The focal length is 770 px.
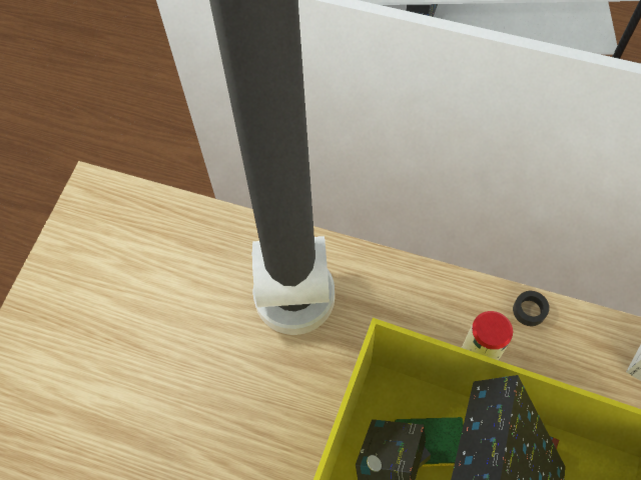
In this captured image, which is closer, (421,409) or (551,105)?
(421,409)

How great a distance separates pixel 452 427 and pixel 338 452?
16.0 cm

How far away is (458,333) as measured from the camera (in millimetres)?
1141

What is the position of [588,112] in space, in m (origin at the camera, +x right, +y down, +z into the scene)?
(0.462, -0.220, 1.332)

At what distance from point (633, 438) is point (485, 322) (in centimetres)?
24.0

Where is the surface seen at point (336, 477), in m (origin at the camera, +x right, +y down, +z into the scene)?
(0.021, 0.325, 1.051)

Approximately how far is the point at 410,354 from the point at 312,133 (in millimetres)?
760

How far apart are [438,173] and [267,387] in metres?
0.726

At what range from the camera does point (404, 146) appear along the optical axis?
1.602m

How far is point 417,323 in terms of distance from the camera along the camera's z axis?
1.149 meters

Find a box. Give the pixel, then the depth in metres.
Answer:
(392, 450), 0.971 metres

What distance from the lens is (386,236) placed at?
199.5 cm

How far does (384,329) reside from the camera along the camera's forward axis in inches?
38.50

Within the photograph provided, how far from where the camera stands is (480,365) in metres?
0.966

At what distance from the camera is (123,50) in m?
2.472

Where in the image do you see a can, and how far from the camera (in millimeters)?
(489, 334), 999 millimeters

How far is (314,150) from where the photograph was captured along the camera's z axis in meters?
1.728

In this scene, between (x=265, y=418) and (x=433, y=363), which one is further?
(x=265, y=418)

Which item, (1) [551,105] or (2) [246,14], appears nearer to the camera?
(2) [246,14]
